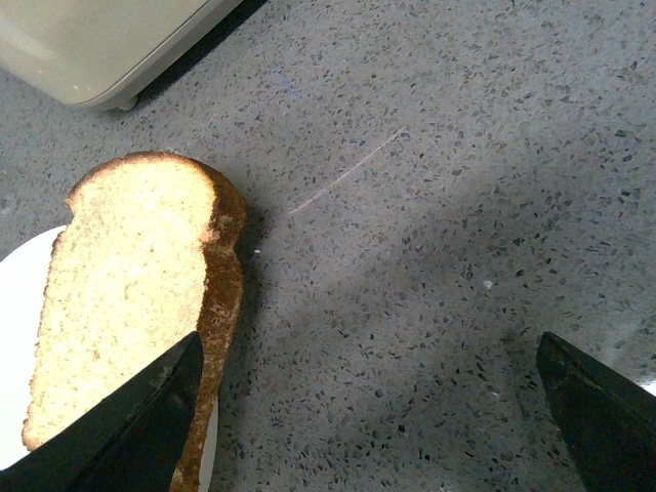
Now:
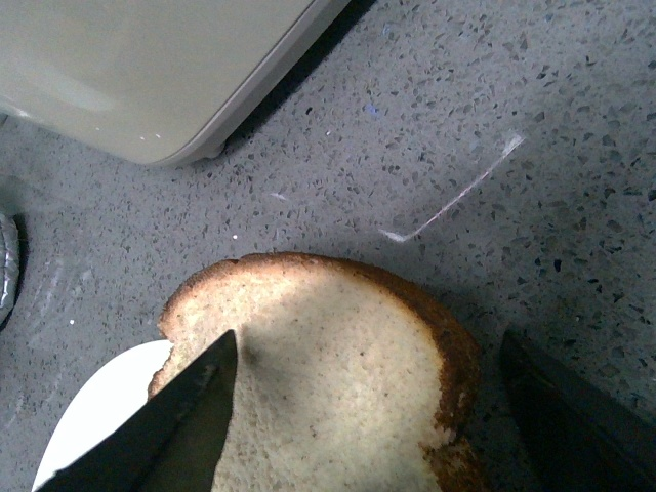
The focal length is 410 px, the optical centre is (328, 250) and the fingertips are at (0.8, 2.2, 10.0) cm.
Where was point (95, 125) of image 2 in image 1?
[38, 68]
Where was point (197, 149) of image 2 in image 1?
[112, 98]
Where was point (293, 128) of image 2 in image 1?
[185, 94]
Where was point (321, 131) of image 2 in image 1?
[202, 98]
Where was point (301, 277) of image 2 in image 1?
[157, 164]
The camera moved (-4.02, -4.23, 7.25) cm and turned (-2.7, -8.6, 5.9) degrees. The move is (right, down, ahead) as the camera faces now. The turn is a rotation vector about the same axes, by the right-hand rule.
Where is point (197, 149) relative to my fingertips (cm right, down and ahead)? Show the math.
Same point in image 1: (112, 98)
Lens distortion: small
Corrected for the turn = (112, 98) rotated by (2.7, 8.6, -5.9) degrees = (168, 106)
Parallax in y = 106 − 149 = -43 px
Pixels from centre = 106 − 250 = -144 px
Depth = (focal length × move down − pixels from centre × move ahead) ÷ parallax = (410 × (-4.23) − (-144) × 7.25) ÷ (-43) = (-1734.3 − (-1044)) ÷ (-43) = -690.3 ÷ (-43) = 16.1 cm
Right of the camera = (x − centre x) × depth ÷ focal length = (197 − 328) × 16.1 ÷ 410 = -5.1 cm
Down from the camera = (y − centre y) × depth ÷ focal length = (149 − 250) × 16.1 ÷ 410 = -4.0 cm
From the fingertips = (right, down, depth) − fingertips = (-5.1, -4.0, 16.1) − (0.8, 2.2, 10.0) = (-5.9, -6.2, 6.1) cm
Between the fingers? no
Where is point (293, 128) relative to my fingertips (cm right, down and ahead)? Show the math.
Same point in image 1: (185, 94)
Lens distortion: small
Corrected for the turn = (185, 94) rotated by (2.7, 8.6, -5.9) degrees = (233, 91)
Parallax in x = 233 − 293 = -60 px
Pixels from centre = 233 − 328 = -95 px
Depth = (focal length × move right − pixels from centre × move ahead) ÷ parallax = (410 × (-4.02) − (-95) × 7.25) ÷ (-60) = (-1648.2 − (-688.75)) ÷ (-60) = -959.45 ÷ (-60) = 16.0 cm
Right of the camera = (x − centre x) × depth ÷ focal length = (293 − 328) × 16.0 ÷ 410 = -1.4 cm
Down from the camera = (y − centre y) × depth ÷ focal length = (128 − 250) × 16.0 ÷ 410 = -4.8 cm
From the fingertips = (right, down, depth) − fingertips = (-1.4, -4.8, 16.0) − (0.8, 2.2, 10.0) = (-2.2, -7.0, 6.0) cm
Between the fingers? no
